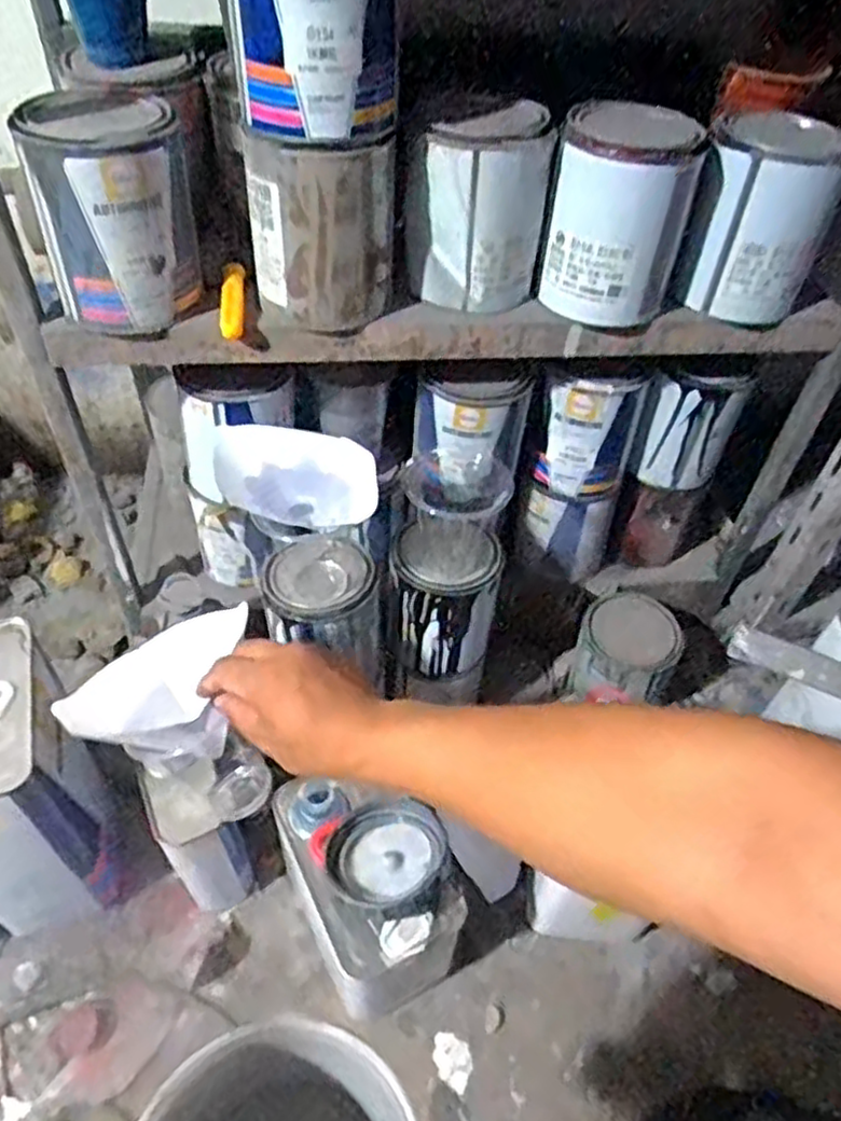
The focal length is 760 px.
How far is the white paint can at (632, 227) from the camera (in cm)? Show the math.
Edges: (641, 104), (597, 328)
True size: about 17.6 cm
Apparent size = sqrt((641 - 597)^2 + (328 - 104)^2) = 228 px
Distance = focal length * true size / apparent size = 760 * 17.6 / 228 = 58.7 cm
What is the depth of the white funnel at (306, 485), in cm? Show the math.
Edges: (213, 463), (378, 492)
True size: about 13.5 cm
Apparent size = sqrt((378 - 213)^2 + (492 - 463)^2) = 168 px
Distance = focal length * true size / apparent size = 760 * 13.5 / 168 = 61.1 cm
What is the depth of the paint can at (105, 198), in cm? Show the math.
Edges: (79, 90), (154, 335)
True size: about 18.4 cm
Apparent size = sqrt((154 - 79)^2 + (335 - 90)^2) = 256 px
Distance = focal length * true size / apparent size = 760 * 18.4 / 256 = 54.6 cm
